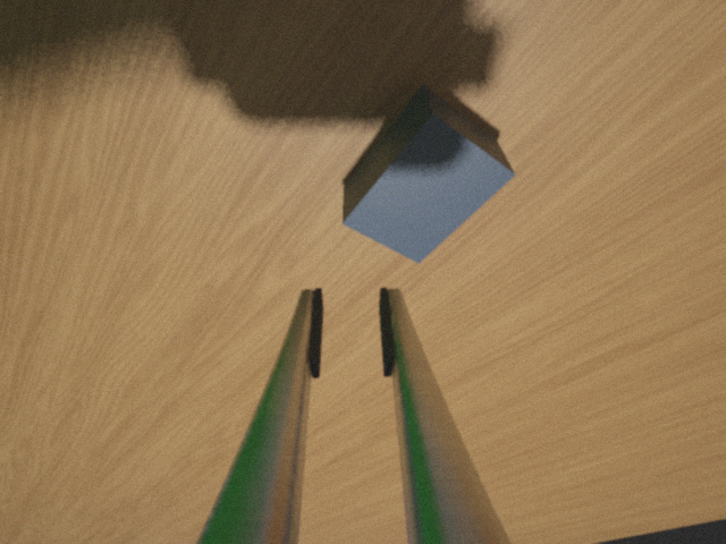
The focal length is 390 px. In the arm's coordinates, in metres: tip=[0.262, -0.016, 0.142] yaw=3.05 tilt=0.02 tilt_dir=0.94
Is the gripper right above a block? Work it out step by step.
Block: pixel (424, 178)
Going straight down, the gripper lands at: (352, 133)
Gap right in the picture ≈ 0.029 m
Gap up in the picture ≈ -0.005 m
Picture right, in the arm's axes = (cos(yaw), sin(yaw)) = (cos(3.05), sin(3.05)) = (-0.996, 0.091)
Picture up, in the arm's axes = (-sin(yaw), cos(yaw)) = (-0.091, -0.996)
Move = gap right × picture right + gap up × picture up = 0.029 × (-0.996, 0.091) + (-0.005) × (-0.091, -0.996) = (-0.028, 0.008) m
New position = tip + move = (0.262, -0.016) + (-0.028, 0.008) = (0.234, -0.008) m
Length of the move = √((-0.028)² + 0.008²) = 0.029 m
Lined up (within 0.02 m)? 0.029 ≥ 0.02, so no
